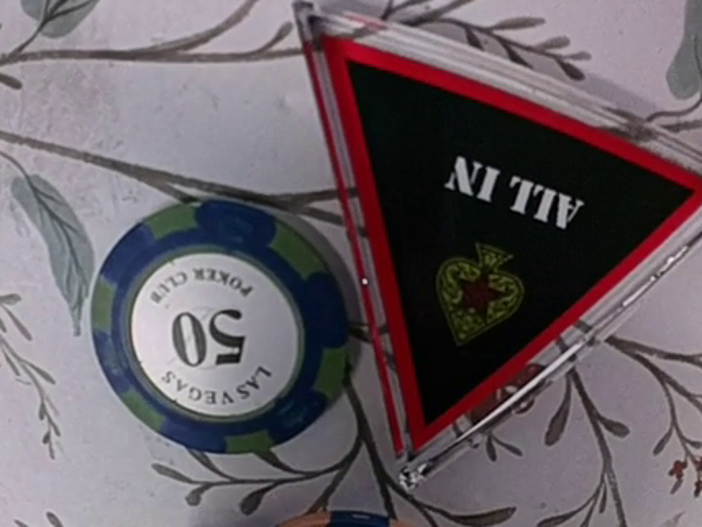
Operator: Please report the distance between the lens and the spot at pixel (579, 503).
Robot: It's about 8.7cm away.
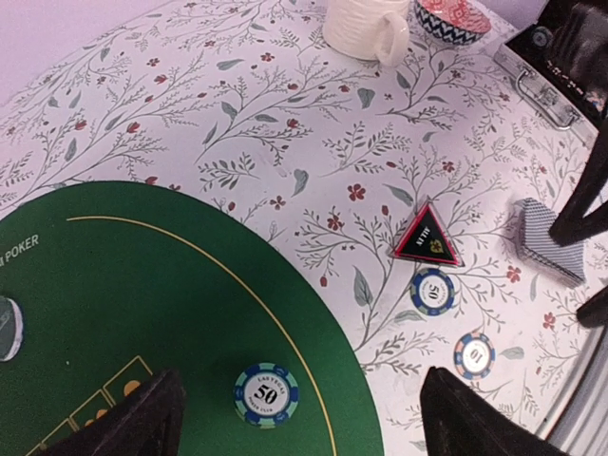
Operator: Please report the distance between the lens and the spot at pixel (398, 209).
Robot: It's about 27.3cm away.
